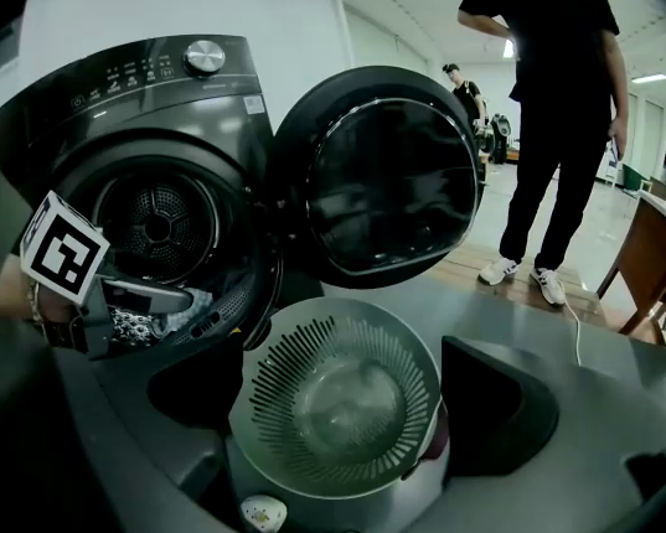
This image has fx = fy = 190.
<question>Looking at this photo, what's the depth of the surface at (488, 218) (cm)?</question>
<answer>About 141 cm.</answer>
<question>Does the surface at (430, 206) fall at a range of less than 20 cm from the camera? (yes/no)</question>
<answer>no</answer>
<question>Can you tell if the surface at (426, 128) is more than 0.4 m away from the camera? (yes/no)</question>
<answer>no</answer>
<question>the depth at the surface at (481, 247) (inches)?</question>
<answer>About 41 in.</answer>
